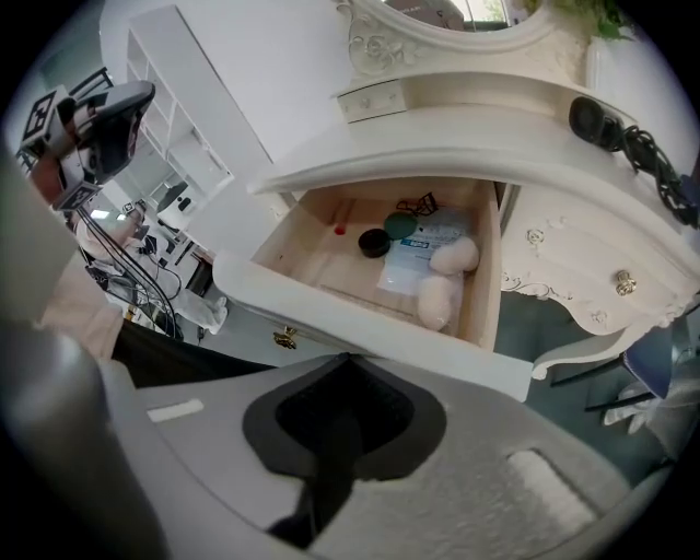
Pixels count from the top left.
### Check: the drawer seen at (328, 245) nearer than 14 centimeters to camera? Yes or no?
no

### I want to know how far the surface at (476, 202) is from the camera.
approx. 21.9 centimeters

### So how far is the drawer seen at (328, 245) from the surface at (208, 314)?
approx. 138.5 centimeters

